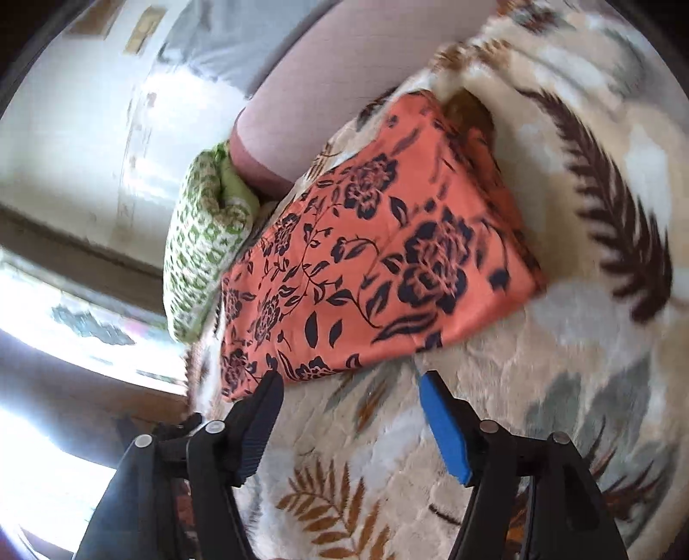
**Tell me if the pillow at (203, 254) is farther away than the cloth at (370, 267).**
yep

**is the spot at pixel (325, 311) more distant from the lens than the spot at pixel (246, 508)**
nope

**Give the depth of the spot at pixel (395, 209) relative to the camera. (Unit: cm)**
20.6

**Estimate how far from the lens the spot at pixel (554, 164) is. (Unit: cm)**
12.8

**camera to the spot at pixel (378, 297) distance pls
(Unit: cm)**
19.7

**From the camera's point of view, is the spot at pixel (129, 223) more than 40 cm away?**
yep

